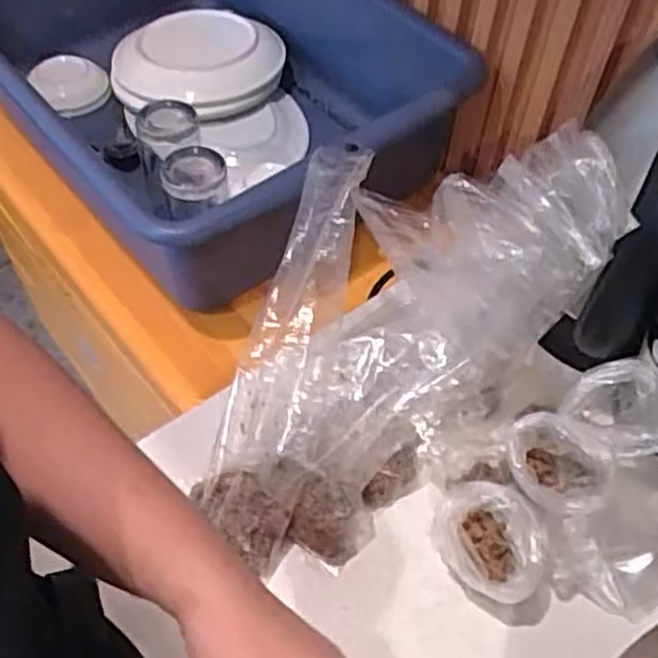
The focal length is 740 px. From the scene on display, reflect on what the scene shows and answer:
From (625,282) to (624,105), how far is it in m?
0.118

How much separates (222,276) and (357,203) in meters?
0.265

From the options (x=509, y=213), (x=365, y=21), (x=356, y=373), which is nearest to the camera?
(x=509, y=213)

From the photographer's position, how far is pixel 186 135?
67.5cm

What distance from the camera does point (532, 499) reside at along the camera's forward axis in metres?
0.445

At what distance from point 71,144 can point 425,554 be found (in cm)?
42.3

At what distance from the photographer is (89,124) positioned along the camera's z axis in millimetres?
856

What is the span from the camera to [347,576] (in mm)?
473

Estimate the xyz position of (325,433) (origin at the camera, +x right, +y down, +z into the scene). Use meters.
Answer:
(-0.003, 0.068, 0.474)

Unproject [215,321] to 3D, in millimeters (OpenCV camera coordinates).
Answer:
(-105, -7, 687)

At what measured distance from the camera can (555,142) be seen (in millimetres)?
446

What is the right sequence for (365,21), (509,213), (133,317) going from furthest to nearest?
(365,21)
(133,317)
(509,213)

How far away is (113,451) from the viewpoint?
13.27 inches

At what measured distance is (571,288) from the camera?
0.444m

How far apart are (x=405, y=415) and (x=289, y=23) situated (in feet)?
2.025

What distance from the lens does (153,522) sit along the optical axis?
32.0 cm

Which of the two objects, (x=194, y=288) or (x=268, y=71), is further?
(x=268, y=71)

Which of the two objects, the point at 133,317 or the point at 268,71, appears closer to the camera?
the point at 133,317

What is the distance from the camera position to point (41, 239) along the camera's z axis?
76.5cm

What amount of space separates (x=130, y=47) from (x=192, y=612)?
70.8 cm

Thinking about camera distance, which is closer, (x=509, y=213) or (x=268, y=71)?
(x=509, y=213)

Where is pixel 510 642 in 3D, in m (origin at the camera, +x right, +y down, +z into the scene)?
(0.112, 0.193, 0.451)

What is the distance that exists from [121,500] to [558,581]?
29.5cm
